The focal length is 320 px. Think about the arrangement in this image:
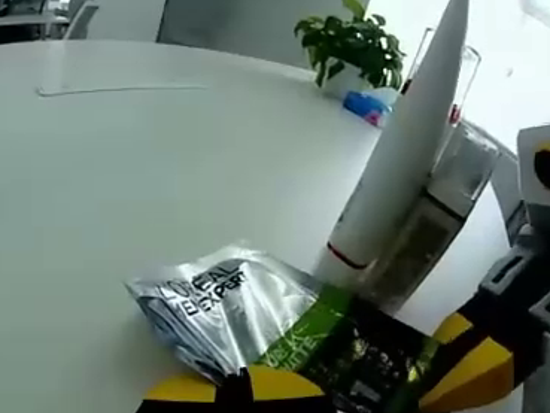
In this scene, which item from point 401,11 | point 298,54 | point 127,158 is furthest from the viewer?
point 298,54

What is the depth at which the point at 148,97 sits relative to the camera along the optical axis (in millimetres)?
390

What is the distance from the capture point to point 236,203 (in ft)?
0.775

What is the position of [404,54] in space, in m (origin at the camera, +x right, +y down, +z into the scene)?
(0.503, -0.568, 1.021)

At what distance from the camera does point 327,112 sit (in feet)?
2.263

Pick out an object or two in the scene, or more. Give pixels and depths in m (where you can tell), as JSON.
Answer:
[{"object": "white table", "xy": [17, 209], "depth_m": 0.146}, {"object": "green-and-black sachet", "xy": [345, 351], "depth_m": 0.144}, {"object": "clear organiser", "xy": [446, 202]}, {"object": "white tube", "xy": [404, 149], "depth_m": 0.133}, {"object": "silver sachet", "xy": [218, 303], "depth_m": 0.141}, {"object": "potted plant", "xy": [352, 48], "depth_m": 0.866}]

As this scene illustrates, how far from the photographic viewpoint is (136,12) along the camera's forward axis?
7.525 feet

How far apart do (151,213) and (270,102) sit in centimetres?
44.5

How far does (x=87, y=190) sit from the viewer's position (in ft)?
0.612

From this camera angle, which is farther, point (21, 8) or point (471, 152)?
point (21, 8)

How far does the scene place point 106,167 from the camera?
217 mm

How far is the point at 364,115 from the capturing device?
815 mm

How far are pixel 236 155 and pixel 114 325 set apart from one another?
8.68 inches

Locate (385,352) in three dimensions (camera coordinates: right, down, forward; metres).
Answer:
(0.059, 0.073, 0.142)

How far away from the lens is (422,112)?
0.400ft

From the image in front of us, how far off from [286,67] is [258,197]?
4.175ft

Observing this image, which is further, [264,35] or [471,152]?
[264,35]

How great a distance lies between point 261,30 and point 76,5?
1.799 m
